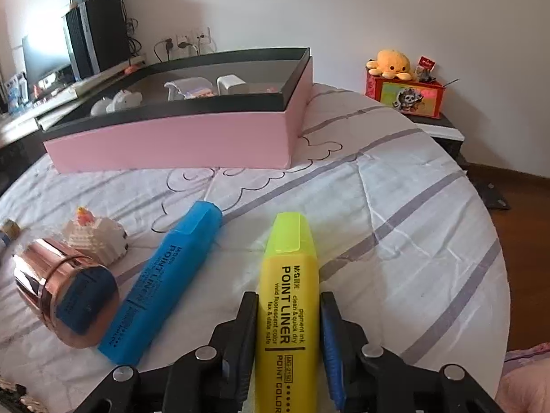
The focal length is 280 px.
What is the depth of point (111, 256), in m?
0.143
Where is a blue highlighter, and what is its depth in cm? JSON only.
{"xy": [180, 255], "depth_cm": 13.1}
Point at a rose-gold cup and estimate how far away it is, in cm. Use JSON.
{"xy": [70, 292], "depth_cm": 9.4}
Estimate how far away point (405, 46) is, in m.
0.991
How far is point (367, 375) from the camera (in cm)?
7.1
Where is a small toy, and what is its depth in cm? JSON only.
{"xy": [389, 64], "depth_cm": 91.5}
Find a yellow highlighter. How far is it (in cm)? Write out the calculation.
Position in the image: (287, 322)
Edges: (258, 320), (319, 323)
Span in pixels = √((319 - 258)² + (323 - 320)²) = 61 px
Physical span ≈ 2.3 cm
Distance from the camera = focal length × physical span / span in pixels = 280 × 2.3 / 61 = 10.6 cm
